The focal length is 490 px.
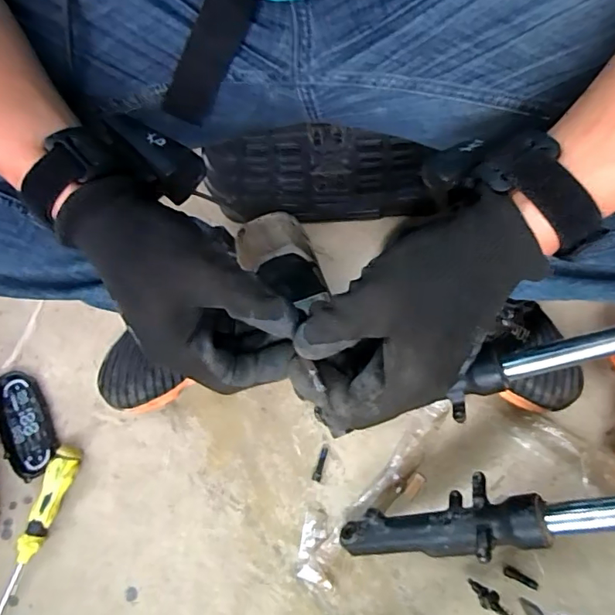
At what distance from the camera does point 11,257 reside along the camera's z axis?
15.29 inches

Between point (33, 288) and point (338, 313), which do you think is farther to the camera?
point (33, 288)

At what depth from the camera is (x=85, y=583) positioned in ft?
1.87

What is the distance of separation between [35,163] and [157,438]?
41.4cm

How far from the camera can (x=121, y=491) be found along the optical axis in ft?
1.93

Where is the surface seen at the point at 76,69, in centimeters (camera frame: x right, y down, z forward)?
(-16.2, -16.8, 33.8)

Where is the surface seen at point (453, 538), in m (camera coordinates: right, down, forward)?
(0.138, 0.214, 0.468)

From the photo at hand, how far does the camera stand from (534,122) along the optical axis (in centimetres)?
28.6

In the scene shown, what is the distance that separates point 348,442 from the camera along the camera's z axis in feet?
1.89

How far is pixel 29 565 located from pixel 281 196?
0.49 m

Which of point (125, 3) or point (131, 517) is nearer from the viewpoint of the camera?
point (125, 3)

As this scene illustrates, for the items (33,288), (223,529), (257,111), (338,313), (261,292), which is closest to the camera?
(338,313)

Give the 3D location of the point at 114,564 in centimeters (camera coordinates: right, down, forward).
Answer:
(-21.3, 28.2, 57.2)

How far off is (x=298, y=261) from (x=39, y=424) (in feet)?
1.40

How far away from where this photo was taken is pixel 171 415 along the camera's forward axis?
61.2 cm

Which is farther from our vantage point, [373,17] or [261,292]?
[373,17]

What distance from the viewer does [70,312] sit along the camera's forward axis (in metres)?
0.65

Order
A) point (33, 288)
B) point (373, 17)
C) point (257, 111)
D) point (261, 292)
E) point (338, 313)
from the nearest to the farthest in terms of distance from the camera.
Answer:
point (338, 313), point (261, 292), point (373, 17), point (257, 111), point (33, 288)

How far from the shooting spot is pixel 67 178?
0.863 ft

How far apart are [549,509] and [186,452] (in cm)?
39.0

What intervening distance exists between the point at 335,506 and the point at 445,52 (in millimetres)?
471

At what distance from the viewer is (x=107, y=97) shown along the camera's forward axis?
0.35m

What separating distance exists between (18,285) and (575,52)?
0.45 metres
